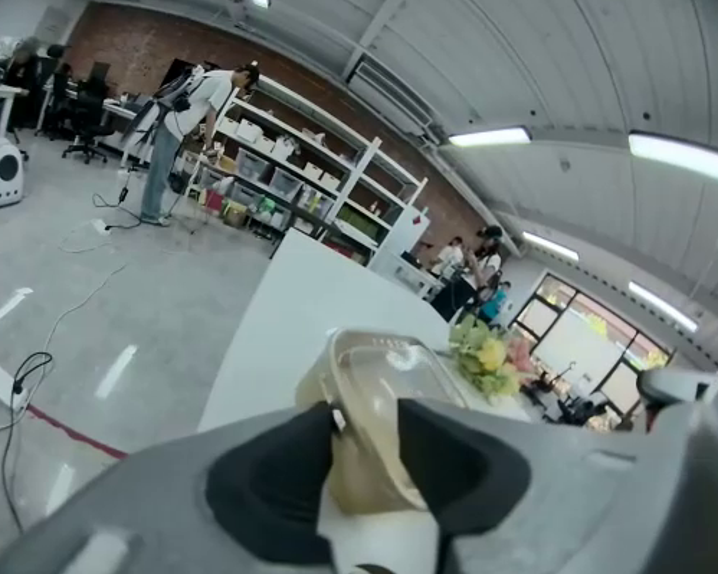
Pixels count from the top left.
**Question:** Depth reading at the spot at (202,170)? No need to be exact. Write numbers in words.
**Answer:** Two hundred thirty-three centimetres

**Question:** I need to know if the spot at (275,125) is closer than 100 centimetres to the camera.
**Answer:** Nope

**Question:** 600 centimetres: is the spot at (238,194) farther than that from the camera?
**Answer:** Nope

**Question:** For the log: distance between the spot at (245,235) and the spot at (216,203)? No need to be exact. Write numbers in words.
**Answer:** Fifty-four centimetres

